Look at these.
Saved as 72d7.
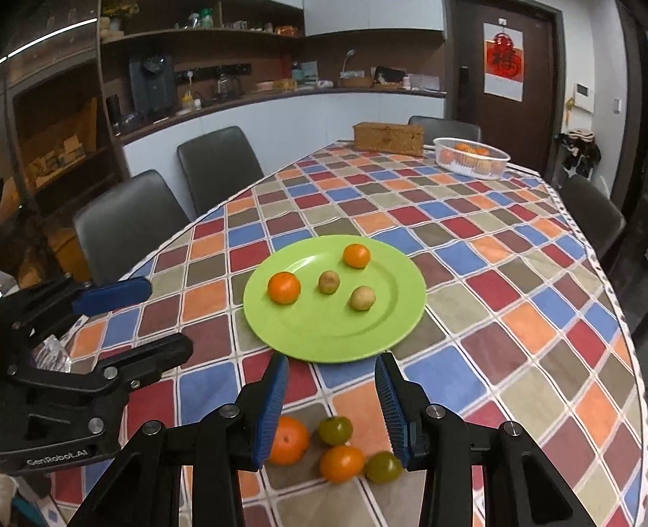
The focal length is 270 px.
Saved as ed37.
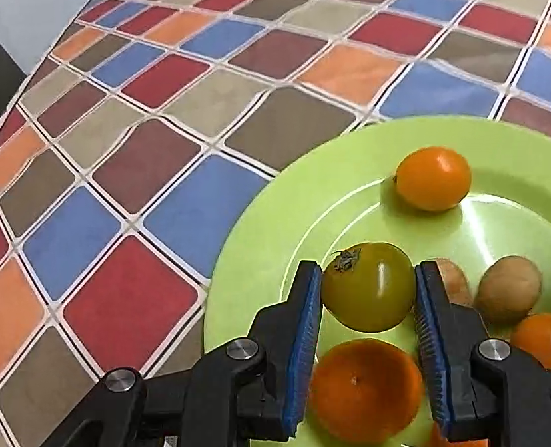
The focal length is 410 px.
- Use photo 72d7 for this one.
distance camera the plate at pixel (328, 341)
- 26.6 cm
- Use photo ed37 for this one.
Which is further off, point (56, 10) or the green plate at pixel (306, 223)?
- Point (56, 10)
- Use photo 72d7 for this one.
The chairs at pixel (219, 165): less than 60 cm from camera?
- No
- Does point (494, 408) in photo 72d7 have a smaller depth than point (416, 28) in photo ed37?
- Yes
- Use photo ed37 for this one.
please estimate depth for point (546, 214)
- 17.6 cm
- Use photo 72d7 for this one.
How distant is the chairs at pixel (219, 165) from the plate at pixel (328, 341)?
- 102.6 cm
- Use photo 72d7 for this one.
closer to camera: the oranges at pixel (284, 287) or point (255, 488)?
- Point (255, 488)
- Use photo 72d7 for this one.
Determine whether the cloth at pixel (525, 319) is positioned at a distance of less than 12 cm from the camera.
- No
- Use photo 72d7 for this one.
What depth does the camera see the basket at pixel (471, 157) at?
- 65.2 cm
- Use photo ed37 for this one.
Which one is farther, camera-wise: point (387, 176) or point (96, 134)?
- Point (96, 134)
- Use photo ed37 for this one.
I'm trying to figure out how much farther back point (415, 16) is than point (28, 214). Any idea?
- 5.8 cm
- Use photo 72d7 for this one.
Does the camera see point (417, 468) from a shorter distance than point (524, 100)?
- Yes
